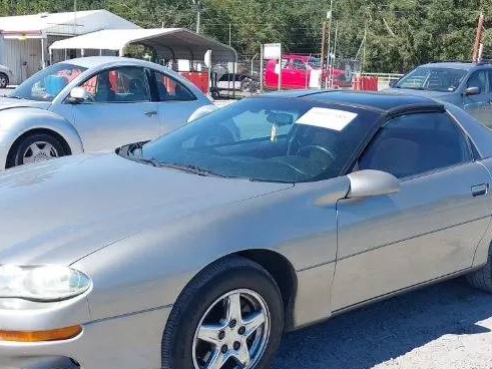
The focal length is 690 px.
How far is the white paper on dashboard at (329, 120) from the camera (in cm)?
421.5
